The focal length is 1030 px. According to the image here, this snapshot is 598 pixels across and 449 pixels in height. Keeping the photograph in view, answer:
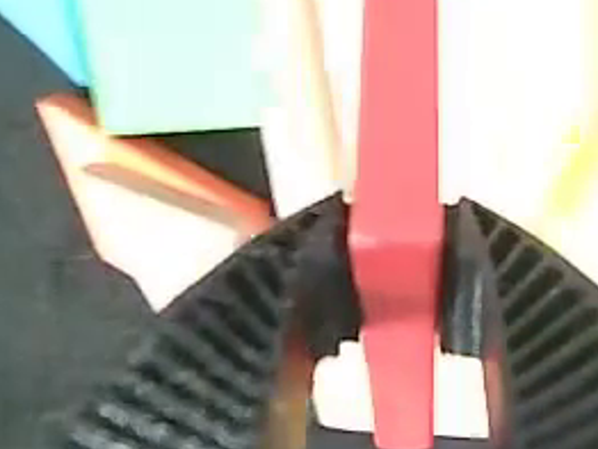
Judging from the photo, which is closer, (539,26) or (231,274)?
(231,274)

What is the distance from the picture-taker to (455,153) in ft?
0.636

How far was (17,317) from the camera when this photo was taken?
26.3 centimetres

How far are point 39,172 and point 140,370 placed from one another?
0.149 m

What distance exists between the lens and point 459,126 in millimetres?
192

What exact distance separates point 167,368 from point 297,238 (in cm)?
2.4

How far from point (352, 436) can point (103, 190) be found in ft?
0.244

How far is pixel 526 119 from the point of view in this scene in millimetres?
185

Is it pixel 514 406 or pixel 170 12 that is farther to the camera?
pixel 170 12

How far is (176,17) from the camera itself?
0.199m

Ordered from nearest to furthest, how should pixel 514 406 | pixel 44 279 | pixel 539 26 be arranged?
pixel 514 406 < pixel 539 26 < pixel 44 279

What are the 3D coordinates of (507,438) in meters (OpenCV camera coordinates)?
(0.019, 0.019, 0.093)

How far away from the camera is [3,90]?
0.787ft

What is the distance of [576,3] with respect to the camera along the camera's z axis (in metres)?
0.173

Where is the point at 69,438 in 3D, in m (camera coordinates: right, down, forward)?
(-0.019, 0.018, 0.096)

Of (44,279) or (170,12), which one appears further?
(44,279)

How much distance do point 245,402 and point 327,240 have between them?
0.026m

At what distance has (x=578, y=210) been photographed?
18.7cm

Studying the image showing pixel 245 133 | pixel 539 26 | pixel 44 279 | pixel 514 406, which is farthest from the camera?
pixel 44 279

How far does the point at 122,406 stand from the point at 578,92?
0.360 feet

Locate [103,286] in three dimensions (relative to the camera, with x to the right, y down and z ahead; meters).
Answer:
(-0.043, 0.013, 0.247)

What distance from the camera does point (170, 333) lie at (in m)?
0.105
